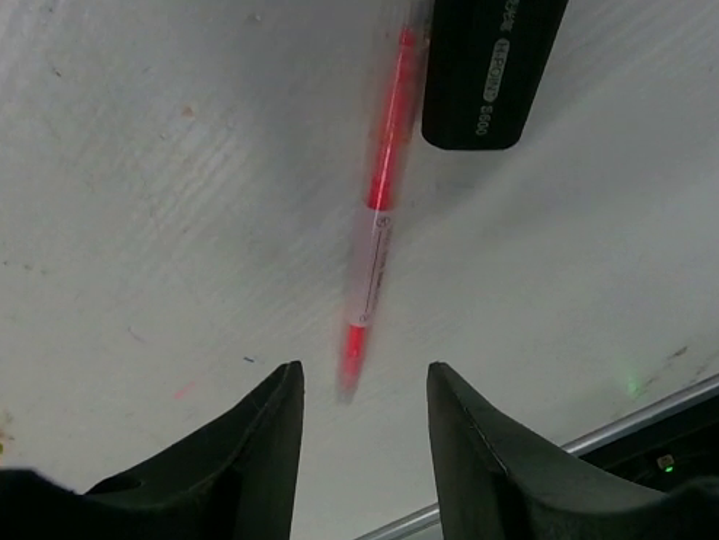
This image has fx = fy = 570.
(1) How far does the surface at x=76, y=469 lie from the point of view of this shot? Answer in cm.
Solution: About 25.2 centimeters.
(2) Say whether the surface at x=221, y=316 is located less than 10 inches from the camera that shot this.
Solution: Yes.
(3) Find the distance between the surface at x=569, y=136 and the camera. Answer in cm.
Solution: About 14.6 centimeters.
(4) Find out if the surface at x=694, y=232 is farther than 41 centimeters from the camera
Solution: No.
